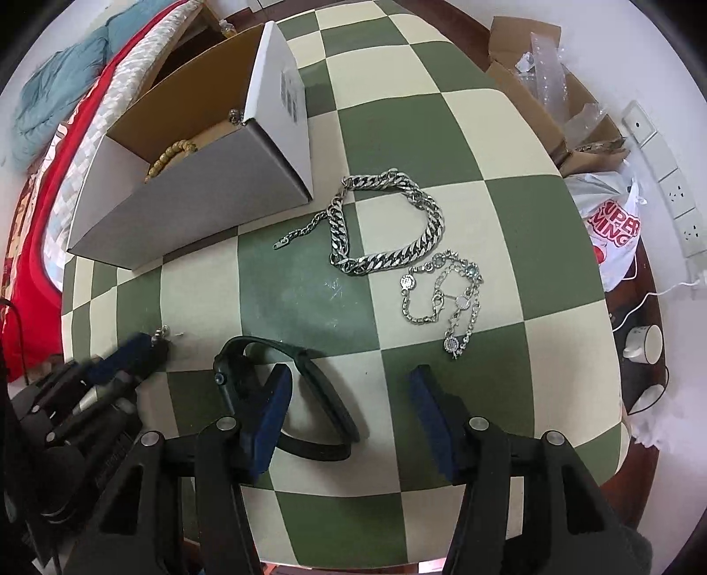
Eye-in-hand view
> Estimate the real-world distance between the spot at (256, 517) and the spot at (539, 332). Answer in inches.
About 7.9 inches apart.
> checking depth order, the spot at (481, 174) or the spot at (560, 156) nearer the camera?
The spot at (481, 174) is closer to the camera.
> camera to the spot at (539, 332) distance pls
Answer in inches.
About 4.4 inches.
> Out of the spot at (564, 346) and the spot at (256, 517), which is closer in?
That's the spot at (564, 346).
